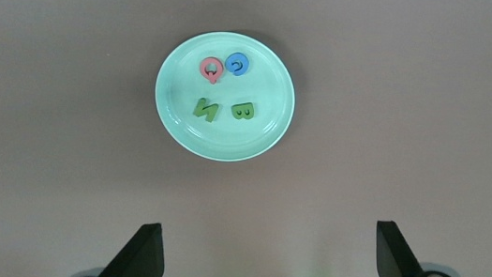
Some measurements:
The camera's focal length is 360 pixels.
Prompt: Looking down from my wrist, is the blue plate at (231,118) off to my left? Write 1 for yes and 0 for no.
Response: 1

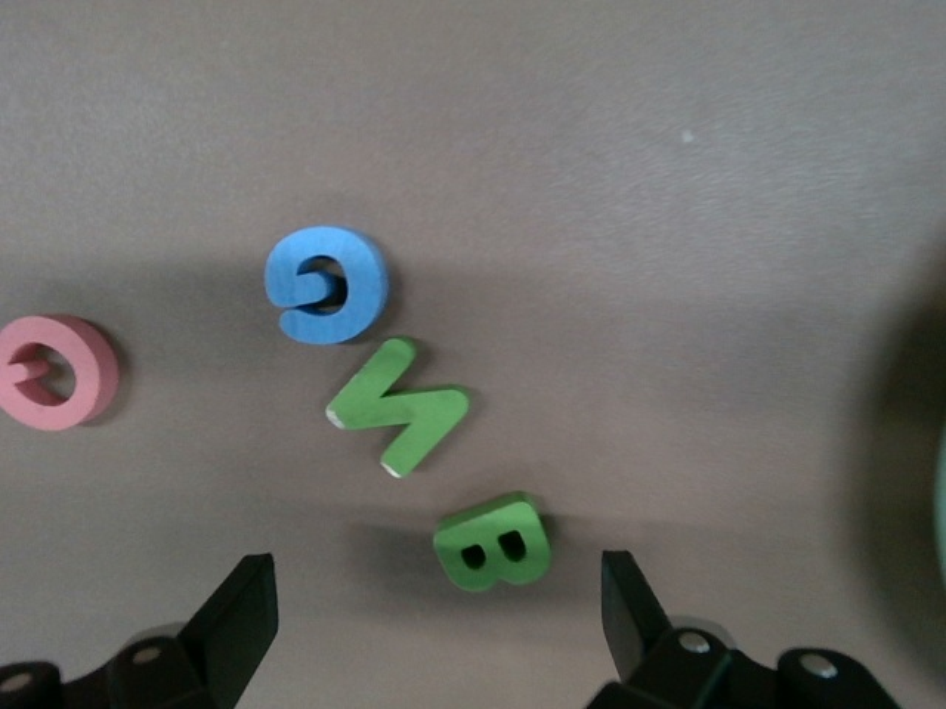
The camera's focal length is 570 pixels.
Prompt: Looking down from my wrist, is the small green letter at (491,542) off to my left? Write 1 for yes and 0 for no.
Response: 0

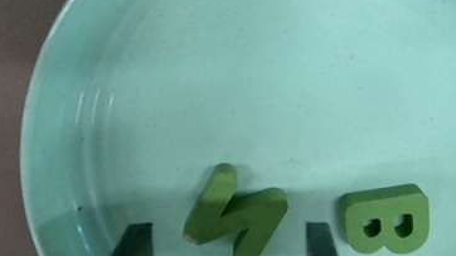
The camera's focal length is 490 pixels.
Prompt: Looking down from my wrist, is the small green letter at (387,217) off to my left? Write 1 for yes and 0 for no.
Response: 0

